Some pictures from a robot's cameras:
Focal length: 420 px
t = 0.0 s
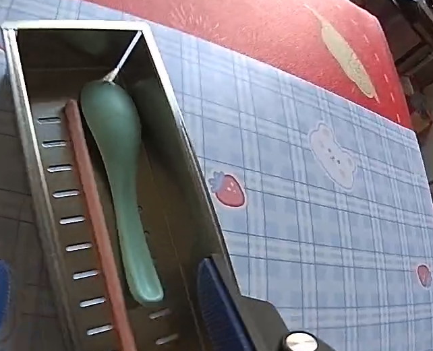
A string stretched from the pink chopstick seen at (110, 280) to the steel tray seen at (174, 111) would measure 10.2 cm.
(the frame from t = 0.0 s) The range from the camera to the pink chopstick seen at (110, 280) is 21.9 cm.
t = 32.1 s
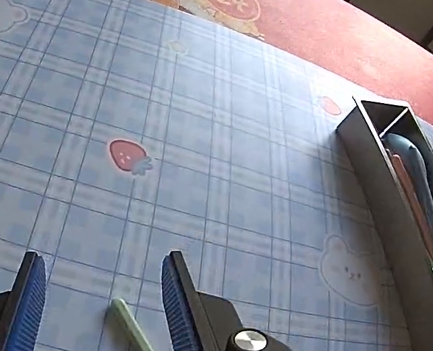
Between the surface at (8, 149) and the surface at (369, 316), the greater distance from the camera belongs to the surface at (369, 316).
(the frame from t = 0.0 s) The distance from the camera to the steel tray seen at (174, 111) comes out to 23.8 cm.
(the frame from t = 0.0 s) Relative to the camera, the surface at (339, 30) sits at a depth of 49.6 cm.
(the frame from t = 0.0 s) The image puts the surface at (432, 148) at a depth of 166.5 cm.
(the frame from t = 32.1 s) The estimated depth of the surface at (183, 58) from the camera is 34.2 cm.
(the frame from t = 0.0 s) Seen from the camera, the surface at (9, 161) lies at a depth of 21.1 cm.
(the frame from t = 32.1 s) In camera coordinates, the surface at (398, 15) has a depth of 134.4 cm.
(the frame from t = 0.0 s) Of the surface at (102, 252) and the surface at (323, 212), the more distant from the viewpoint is the surface at (323, 212).
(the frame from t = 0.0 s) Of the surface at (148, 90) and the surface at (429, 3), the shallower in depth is the surface at (148, 90).
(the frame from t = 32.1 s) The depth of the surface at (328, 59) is 45.1 cm.
